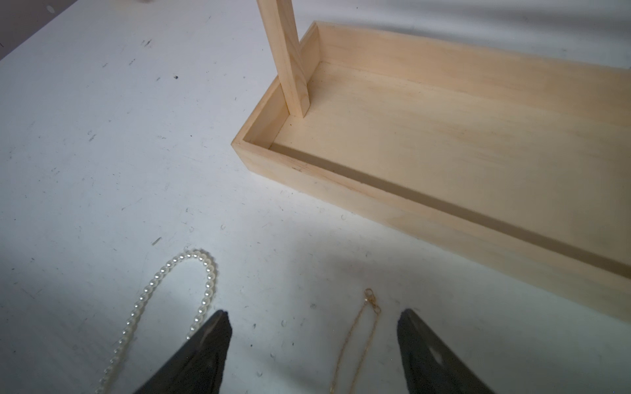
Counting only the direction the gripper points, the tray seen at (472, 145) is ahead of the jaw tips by 0.118 m.
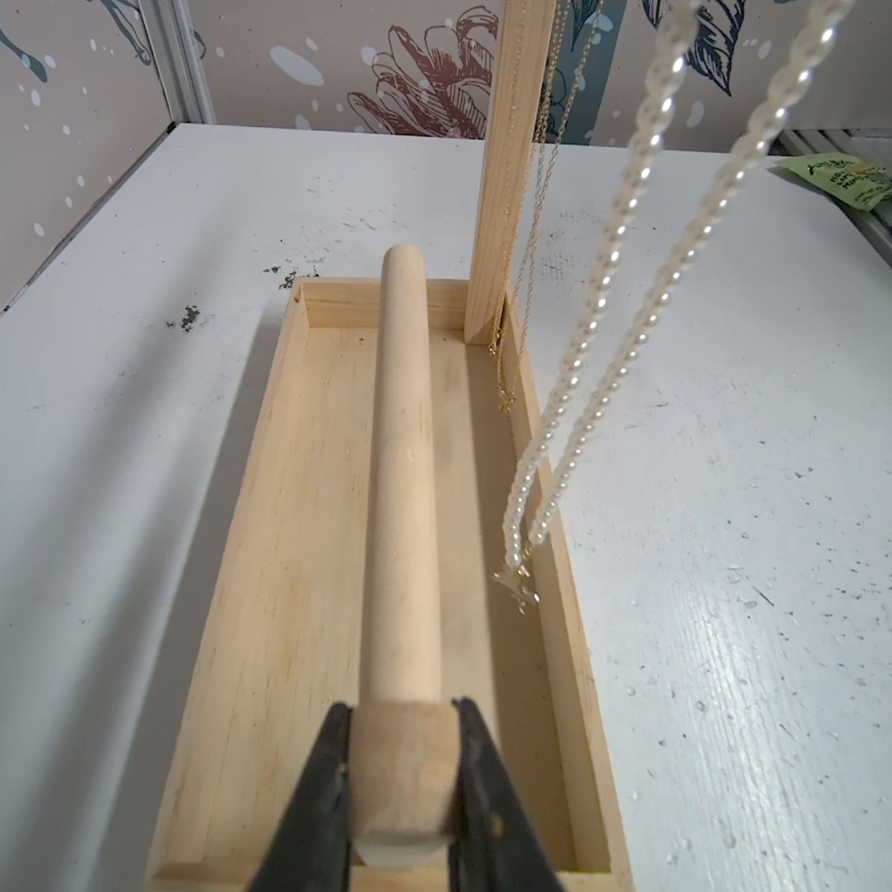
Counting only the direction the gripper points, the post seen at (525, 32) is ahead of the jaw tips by 0.214 m.
